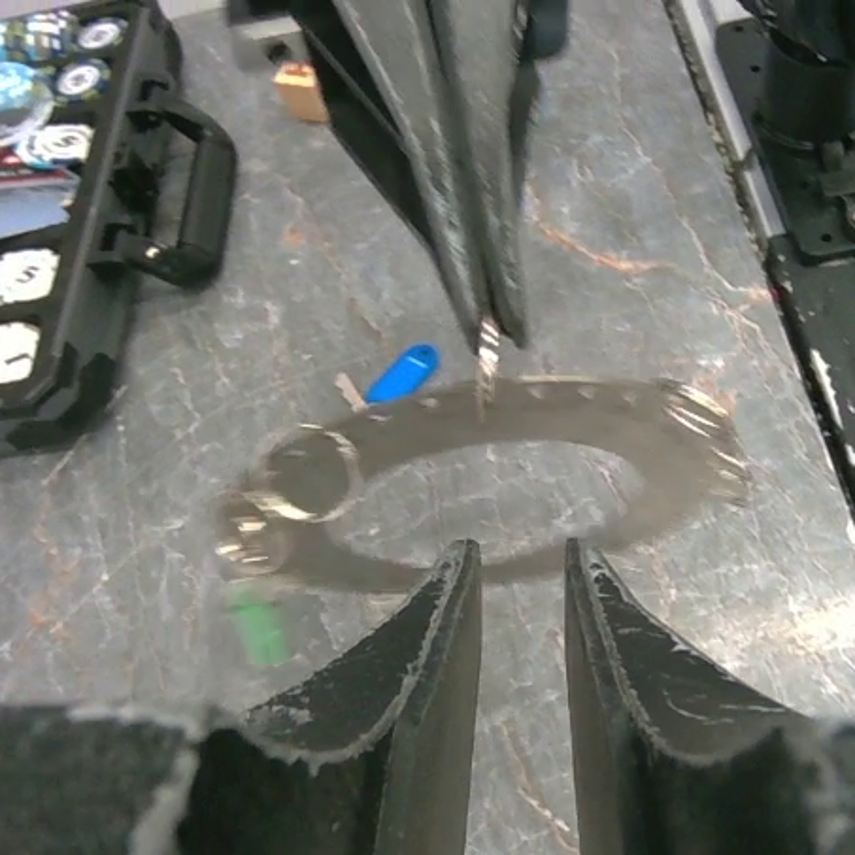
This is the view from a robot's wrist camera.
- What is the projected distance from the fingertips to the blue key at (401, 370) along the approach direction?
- ~23.6 cm
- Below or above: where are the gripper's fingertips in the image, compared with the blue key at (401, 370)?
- below
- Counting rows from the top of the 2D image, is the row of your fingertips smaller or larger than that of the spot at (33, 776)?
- smaller
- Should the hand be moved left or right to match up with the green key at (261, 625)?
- left
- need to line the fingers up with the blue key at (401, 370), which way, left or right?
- left
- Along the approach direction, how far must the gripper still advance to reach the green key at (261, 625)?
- ~10.6 cm
